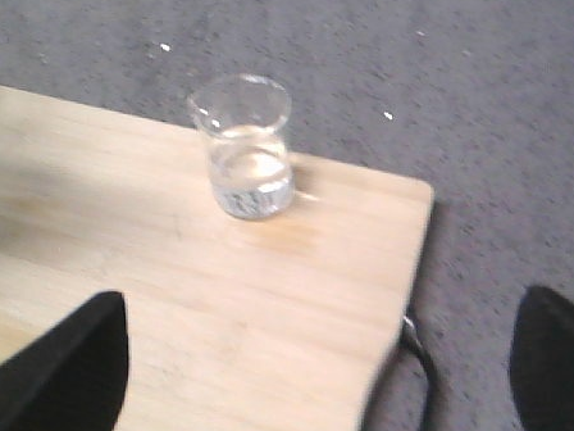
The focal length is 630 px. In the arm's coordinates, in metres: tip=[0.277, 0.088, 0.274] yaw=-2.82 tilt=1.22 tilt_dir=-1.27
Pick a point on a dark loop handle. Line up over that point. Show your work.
Dark loop handle: at (429, 384)
Going straight down, the gripper lands: below the picture
Gap right in the picture ≈ 0.046 m
Gap up in the picture ≈ 0.075 m
Picture right, in the arm's axes = (cos(yaw), sin(yaw)) = (cos(-2.82), sin(-2.82)) = (-0.949, -0.316)
Picture up, in the arm's axes = (-sin(yaw), cos(yaw)) = (0.316, -0.949)
Move = gap right * picture right + gap up * picture up = 0.046 * (-0.949, -0.316) + 0.075 * (0.316, -0.949) = (-0.020, -0.086) m
New position = tip + move = (0.277, 0.088) + (-0.020, -0.086) = (0.257, 0.002) m
Length of the move = sqrt((-0.020)^2 + (-0.086)^2) = 0.088 m
Lined up before the move (within 0.02 m)? 0.088 >= 0.02, so no
